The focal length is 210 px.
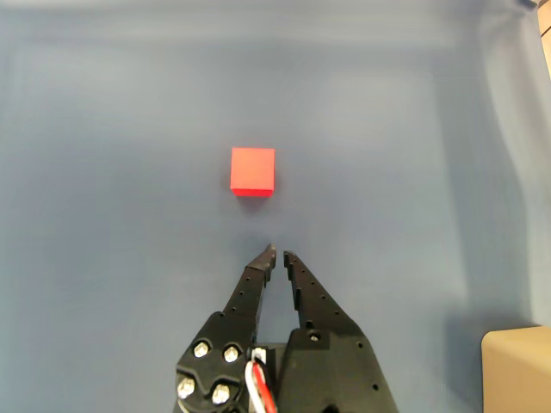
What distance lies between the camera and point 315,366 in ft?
0.230

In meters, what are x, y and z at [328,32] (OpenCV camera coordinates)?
(0.055, -0.161, 0.195)

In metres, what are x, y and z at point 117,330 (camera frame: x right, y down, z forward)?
(-0.116, 0.095, 0.162)

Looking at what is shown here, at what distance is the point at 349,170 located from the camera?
0.180 metres

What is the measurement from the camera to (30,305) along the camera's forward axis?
162mm

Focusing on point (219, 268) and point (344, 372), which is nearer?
point (344, 372)

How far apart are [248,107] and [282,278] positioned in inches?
5.78

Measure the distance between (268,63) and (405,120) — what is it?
13.2cm

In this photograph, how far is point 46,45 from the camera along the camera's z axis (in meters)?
0.189

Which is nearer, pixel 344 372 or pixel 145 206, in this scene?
pixel 344 372

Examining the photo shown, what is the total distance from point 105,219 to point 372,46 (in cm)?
27.7

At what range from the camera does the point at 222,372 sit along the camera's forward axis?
0.230 feet

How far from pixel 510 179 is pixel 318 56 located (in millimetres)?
200

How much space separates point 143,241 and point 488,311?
0.929 ft

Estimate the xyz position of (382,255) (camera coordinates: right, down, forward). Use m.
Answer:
(0.092, 0.040, 0.171)

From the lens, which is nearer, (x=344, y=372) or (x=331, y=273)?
(x=344, y=372)

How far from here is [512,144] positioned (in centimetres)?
18.4

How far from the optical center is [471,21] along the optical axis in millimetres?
198

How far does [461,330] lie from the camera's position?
166 millimetres

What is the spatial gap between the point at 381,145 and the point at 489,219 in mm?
109

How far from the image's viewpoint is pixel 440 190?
179 mm
